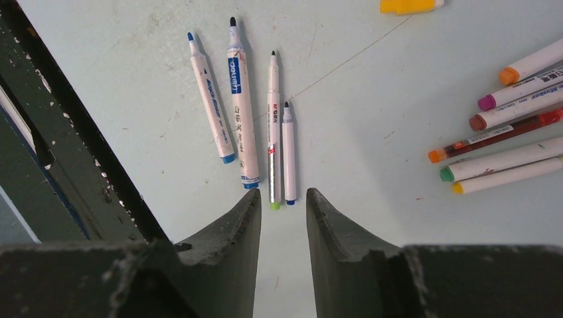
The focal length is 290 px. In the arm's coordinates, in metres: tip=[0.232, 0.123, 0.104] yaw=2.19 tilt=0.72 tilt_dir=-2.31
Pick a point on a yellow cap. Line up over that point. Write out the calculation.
Yellow cap: pixel (456, 187)
Going straight down, the gripper lands at: (304, 159)
Error right in the picture ≈ 0.119 m
Error up in the picture ≈ -0.019 m
Picture right, in the arm's axes = (cos(yaw), sin(yaw)) = (cos(2.19), sin(2.19)) = (-0.580, 0.814)
Picture up, in the arm's axes = (-sin(yaw), cos(yaw)) = (-0.814, -0.580)
Move = error right * picture right + error up * picture up = 0.119 * (-0.580, 0.814) + (-0.019) * (-0.814, -0.580) = (-0.054, 0.108) m
Target = tip + move = (0.232, 0.123) + (-0.054, 0.108) = (0.178, 0.231) m
Length of the move = sqrt((-0.054)^2 + 0.108^2) = 0.121 m
Already lined up (within 0.02 m)? 0.121 >= 0.02, so no
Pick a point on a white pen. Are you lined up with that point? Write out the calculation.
White pen: pixel (200, 65)
Going straight down, the gripper lands at: (304, 159)
Error right in the picture ≈ -0.084 m
Error up in the picture ≈ 0.078 m
Picture right, in the arm's axes = (cos(yaw), sin(yaw)) = (cos(2.19), sin(2.19)) = (-0.580, 0.814)
Picture up, in the arm's axes = (-sin(yaw), cos(yaw)) = (-0.814, -0.580)
Move = error right * picture right + error up * picture up = -0.084 * (-0.580, 0.814) + 0.078 * (-0.814, -0.580) = (-0.015, -0.114) m
Target = tip + move = (0.232, 0.123) + (-0.015, -0.114) = (0.217, 0.009) m
Length of the move = sqrt((-0.015)^2 + (-0.114)^2) = 0.115 m
Lined up (within 0.02 m)? 0.115 >= 0.02, so no
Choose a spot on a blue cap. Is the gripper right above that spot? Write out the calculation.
Blue cap: pixel (229, 158)
Going straight down, the gripper lands at: (304, 159)
Error right in the picture ≈ -0.065 m
Error up in the picture ≈ 0.001 m
Picture right, in the arm's axes = (cos(yaw), sin(yaw)) = (cos(2.19), sin(2.19)) = (-0.580, 0.814)
Picture up, in the arm's axes = (-sin(yaw), cos(yaw)) = (-0.814, -0.580)
Move = error right * picture right + error up * picture up = -0.065 * (-0.580, 0.814) + 0.001 * (-0.814, -0.580) = (0.037, -0.053) m
Target = tip + move = (0.232, 0.123) + (0.037, -0.053) = (0.269, 0.070) m
Length of the move = sqrt(0.037^2 + (-0.053)^2) = 0.065 m
Lined up (within 0.02 m)? 0.065 >= 0.02, so no
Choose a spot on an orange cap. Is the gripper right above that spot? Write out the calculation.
Orange cap: pixel (509, 75)
Going straight down, the gripper lands at: (304, 159)
Error right in the picture ≈ 0.144 m
Error up in the picture ≈ 0.064 m
Picture right, in the arm's axes = (cos(yaw), sin(yaw)) = (cos(2.19), sin(2.19)) = (-0.580, 0.814)
Picture up, in the arm's axes = (-sin(yaw), cos(yaw)) = (-0.814, -0.580)
Move = error right * picture right + error up * picture up = 0.144 * (-0.580, 0.814) + 0.064 * (-0.814, -0.580) = (-0.136, 0.080) m
Target = tip + move = (0.232, 0.123) + (-0.136, 0.080) = (0.096, 0.203) m
Length of the move = sqrt((-0.136)^2 + 0.080^2) = 0.158 m
Lined up (within 0.02 m)? 0.158 >= 0.02, so no
